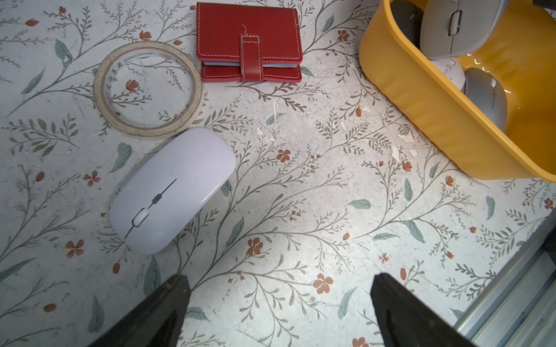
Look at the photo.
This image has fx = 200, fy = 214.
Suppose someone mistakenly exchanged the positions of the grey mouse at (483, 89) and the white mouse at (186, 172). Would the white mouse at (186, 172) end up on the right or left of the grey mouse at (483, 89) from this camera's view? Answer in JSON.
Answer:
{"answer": "right"}
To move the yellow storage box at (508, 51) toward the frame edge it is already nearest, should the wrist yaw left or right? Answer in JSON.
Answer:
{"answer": "left"}
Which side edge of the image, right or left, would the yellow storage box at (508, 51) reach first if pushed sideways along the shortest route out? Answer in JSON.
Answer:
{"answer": "right"}
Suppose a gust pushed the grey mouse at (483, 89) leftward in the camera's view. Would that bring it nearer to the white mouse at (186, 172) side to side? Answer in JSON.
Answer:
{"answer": "yes"}
